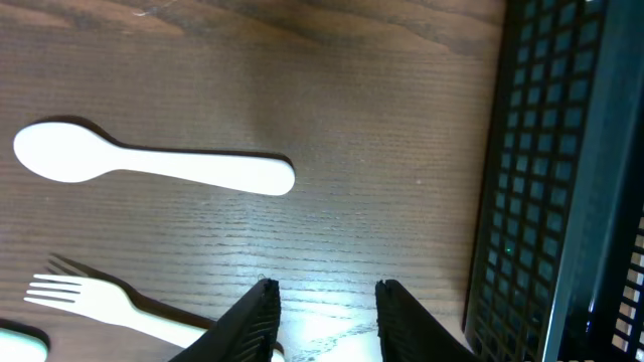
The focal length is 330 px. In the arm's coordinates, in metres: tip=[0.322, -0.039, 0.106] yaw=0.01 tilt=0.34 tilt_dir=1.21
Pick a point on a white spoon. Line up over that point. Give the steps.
White spoon: pixel (61, 150)
Going straight down, the gripper lands at: (299, 208)
Gap right in the picture: about -0.138 m
Gap up in the picture: about 0.036 m
Picture right, in the arm's axes = (cos(yaw), sin(yaw)) = (cos(0.01), sin(0.01)) = (1.000, 0.010)
Picture up, in the arm's axes = (-sin(yaw), cos(yaw)) = (-0.010, 1.000)
Move = gap right * picture right + gap up * picture up = -0.138 * (1.000, 0.010) + 0.036 * (-0.010, 1.000) = (-0.138, 0.035) m
New position = tip + move = (0.322, -0.039) + (-0.138, 0.035) = (0.184, -0.004) m
Distance to move = sqrt((-0.138)^2 + 0.035^2) = 0.142 m
Lined up before moving (within 0.02 m)? 0.142 >= 0.02, so no
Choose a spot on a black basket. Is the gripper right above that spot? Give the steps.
Black basket: pixel (555, 308)
Going straight down, the gripper lands at: (299, 208)
Gap right in the picture: about 0.096 m
Gap up in the picture: about -0.021 m
Picture right, in the arm's axes = (cos(yaw), sin(yaw)) = (cos(0.01), sin(0.01)) = (1.000, 0.010)
Picture up, in the arm's axes = (-sin(yaw), cos(yaw)) = (-0.010, 1.000)
Move = gap right * picture right + gap up * picture up = 0.096 * (1.000, 0.010) + (-0.021) * (-0.010, 1.000) = (0.096, -0.020) m
New position = tip + move = (0.322, -0.039) + (0.096, -0.020) = (0.418, -0.059) m
Distance to move = sqrt(0.096^2 + (-0.020)^2) = 0.098 m
Lined up (within 0.02 m)? 0.098 >= 0.02, so no
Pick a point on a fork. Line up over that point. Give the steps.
Fork: pixel (88, 297)
Going straight down, the gripper lands at: (299, 208)
Gap right in the picture: about -0.134 m
Gap up in the picture: about -0.056 m
Picture right, in the arm's axes = (cos(yaw), sin(yaw)) = (cos(0.01), sin(0.01)) = (1.000, 0.010)
Picture up, in the arm's axes = (-sin(yaw), cos(yaw)) = (-0.010, 1.000)
Move = gap right * picture right + gap up * picture up = -0.134 * (1.000, 0.010) + (-0.056) * (-0.010, 1.000) = (-0.133, -0.057) m
New position = tip + move = (0.322, -0.039) + (-0.133, -0.057) = (0.189, -0.096) m
Distance to move = sqrt((-0.133)^2 + (-0.057)^2) = 0.145 m
Lined up before moving (within 0.02 m)? 0.145 >= 0.02, so no
